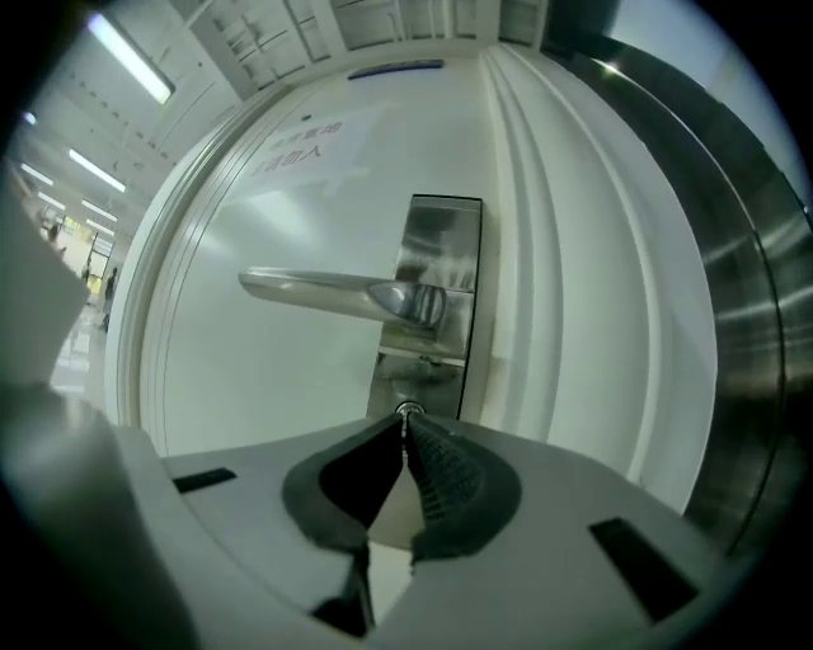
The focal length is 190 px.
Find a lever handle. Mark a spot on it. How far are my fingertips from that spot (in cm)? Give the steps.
Where the fingertips would meet: at (395, 412), depth: about 10.7 cm
Lever handle: at (388, 301), depth: about 8.8 cm
Forward = object depth - fingertip depth = 8.8 - 10.7 = -1.9 cm
Right of the fingertips: about -0.2 cm
Down from the fingertips: about -6.3 cm
Total distance = sqrt(forward^2 + right^2 + down^2) = sqrt((-1.9)^2 + (-0.2)^2 + (-6.3)^2) = 6.6 cm
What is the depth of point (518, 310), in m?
0.109
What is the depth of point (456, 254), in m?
0.148
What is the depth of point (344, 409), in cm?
14.4
